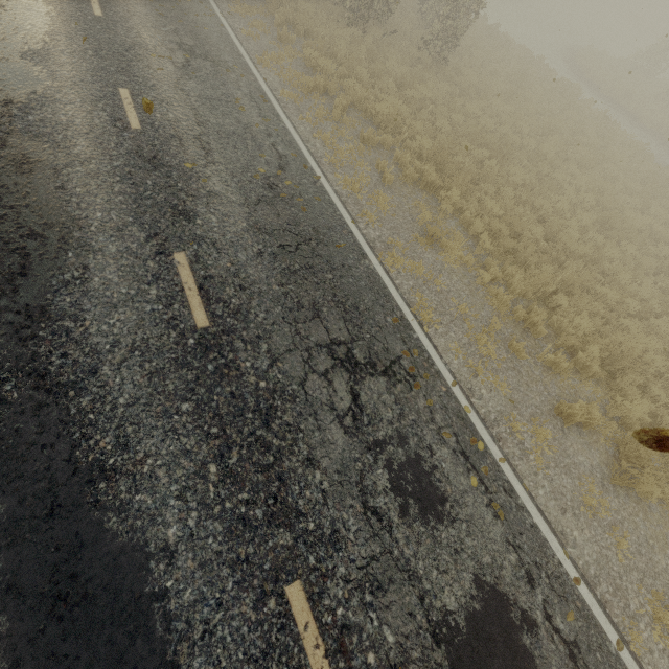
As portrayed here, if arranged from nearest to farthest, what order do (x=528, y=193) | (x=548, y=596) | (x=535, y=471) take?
(x=548, y=596) < (x=535, y=471) < (x=528, y=193)

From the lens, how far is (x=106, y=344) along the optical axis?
4.49 meters

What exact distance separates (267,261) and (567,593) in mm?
6690

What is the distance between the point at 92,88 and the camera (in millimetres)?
7156

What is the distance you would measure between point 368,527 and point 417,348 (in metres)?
3.06

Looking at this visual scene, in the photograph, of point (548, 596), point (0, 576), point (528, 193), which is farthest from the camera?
point (528, 193)

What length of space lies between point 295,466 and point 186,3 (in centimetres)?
1453

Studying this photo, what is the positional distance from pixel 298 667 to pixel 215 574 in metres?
1.22

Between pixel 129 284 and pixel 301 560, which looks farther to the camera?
pixel 129 284

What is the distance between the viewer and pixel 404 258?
24.7 feet

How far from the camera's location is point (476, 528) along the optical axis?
4.63 meters

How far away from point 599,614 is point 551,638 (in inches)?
38.0

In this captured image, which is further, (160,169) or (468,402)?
(160,169)

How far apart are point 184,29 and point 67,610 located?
43.9 ft

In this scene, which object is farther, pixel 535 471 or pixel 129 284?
pixel 535 471

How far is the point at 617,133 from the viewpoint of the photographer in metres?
16.8

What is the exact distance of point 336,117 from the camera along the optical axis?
976cm

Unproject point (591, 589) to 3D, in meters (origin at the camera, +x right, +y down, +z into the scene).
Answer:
(3.66, 3.63, 4.77)

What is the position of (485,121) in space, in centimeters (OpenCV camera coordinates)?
(545, -768, 1207)

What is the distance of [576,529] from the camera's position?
5266 mm

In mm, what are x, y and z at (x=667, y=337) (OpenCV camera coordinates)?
(8297, 65, 8336)

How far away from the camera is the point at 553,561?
4746 mm

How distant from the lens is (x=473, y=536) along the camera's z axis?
456 centimetres
